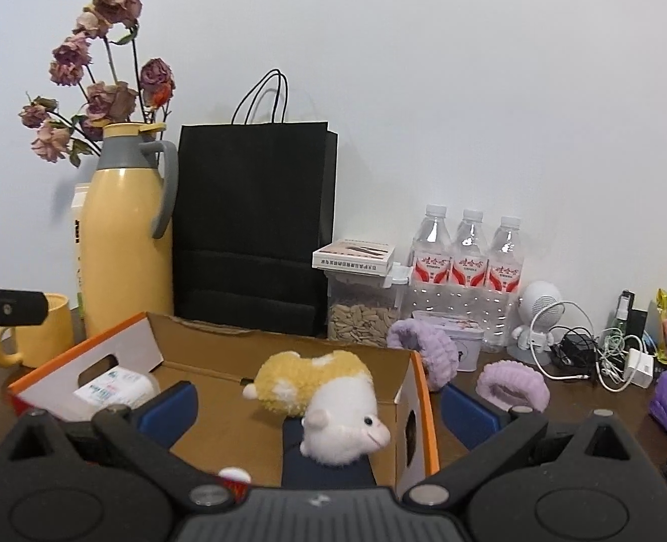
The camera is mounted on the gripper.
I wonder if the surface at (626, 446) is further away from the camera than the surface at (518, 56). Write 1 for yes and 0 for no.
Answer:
0
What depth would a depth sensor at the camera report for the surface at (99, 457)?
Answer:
6.9 centimetres
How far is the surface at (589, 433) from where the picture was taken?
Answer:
6.7 centimetres
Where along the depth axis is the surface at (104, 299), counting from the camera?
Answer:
42.0 centimetres
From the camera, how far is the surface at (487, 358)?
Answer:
54.6 centimetres
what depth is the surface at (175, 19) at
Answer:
59.2 centimetres
